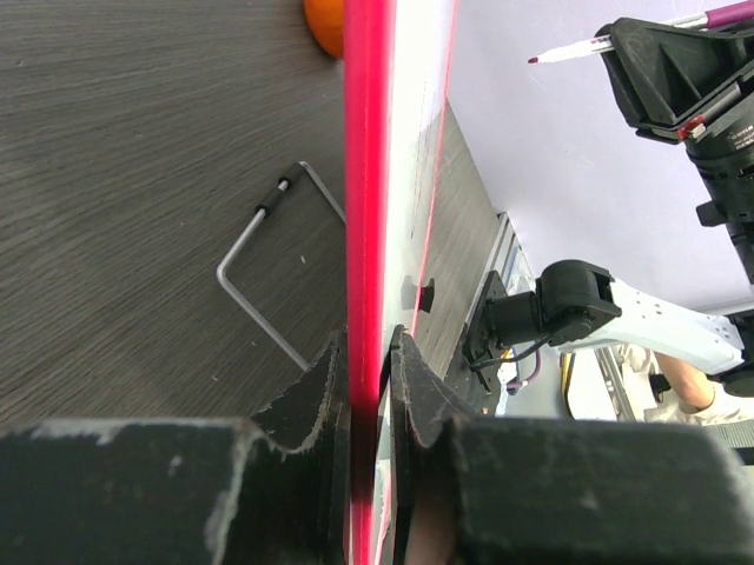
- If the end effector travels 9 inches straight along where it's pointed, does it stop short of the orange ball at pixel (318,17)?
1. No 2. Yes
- 2
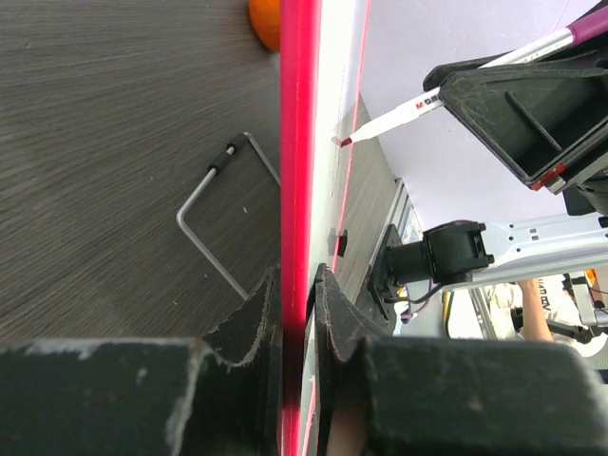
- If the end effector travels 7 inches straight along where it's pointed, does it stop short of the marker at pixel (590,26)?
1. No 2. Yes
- 1
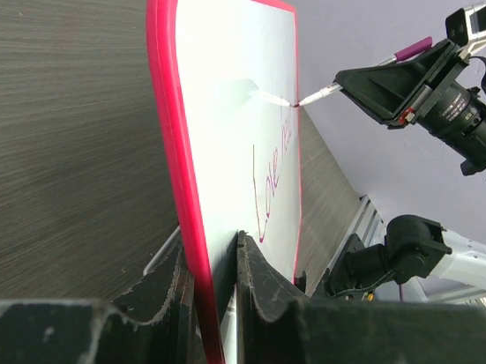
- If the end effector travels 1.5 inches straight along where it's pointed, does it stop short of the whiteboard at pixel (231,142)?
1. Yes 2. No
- 2
